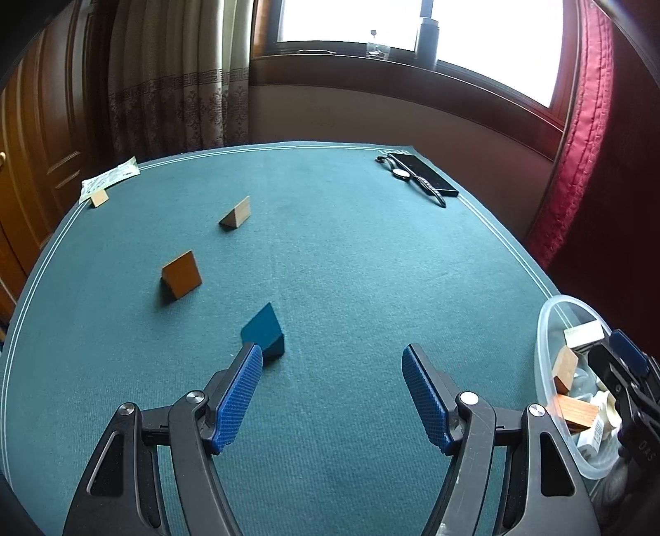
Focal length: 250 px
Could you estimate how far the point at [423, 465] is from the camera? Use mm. 128 millimetres.
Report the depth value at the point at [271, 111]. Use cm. 71.4 centimetres.
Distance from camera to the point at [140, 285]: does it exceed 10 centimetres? Yes.
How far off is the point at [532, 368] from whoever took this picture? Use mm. 180 millimetres.
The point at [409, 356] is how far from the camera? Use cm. 10.1 centimetres.
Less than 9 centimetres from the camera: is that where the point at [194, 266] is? No.
